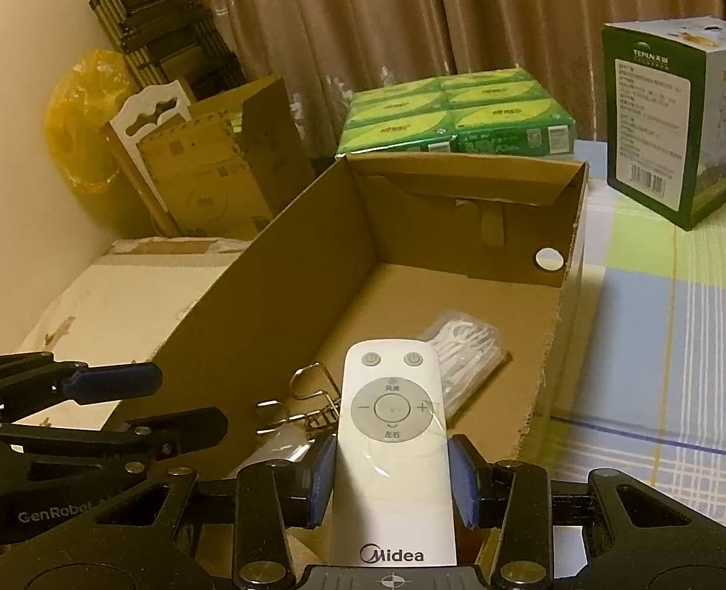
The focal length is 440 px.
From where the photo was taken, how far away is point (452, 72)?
1316mm

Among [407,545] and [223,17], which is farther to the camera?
[223,17]

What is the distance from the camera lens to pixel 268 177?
1125mm

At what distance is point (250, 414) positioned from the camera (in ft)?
1.048

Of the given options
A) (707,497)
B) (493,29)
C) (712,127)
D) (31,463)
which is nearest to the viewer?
(31,463)

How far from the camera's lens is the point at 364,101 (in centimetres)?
58.4

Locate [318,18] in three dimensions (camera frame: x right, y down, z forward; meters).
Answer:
(-0.172, -0.989, 1.359)

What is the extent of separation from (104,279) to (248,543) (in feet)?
4.896

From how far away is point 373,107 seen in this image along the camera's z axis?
0.555 m

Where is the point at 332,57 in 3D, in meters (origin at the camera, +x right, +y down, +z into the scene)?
(-0.124, -0.875, 1.469)

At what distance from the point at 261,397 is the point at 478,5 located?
1295 millimetres

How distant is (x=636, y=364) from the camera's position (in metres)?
0.291

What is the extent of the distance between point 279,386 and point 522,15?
1312mm

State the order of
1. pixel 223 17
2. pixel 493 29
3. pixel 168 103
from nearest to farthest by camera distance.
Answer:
1. pixel 493 29
2. pixel 168 103
3. pixel 223 17

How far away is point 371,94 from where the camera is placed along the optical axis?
603 millimetres

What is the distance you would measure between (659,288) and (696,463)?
0.173m

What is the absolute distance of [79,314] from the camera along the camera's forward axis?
3.912ft

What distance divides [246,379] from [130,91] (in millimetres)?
1326

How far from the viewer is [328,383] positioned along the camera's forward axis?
1.186ft

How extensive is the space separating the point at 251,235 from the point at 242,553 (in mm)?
1214

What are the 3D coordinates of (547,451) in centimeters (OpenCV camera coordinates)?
(12.4, 10.4, 26.6)

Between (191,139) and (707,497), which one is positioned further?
(191,139)

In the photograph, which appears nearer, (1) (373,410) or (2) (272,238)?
(1) (373,410)
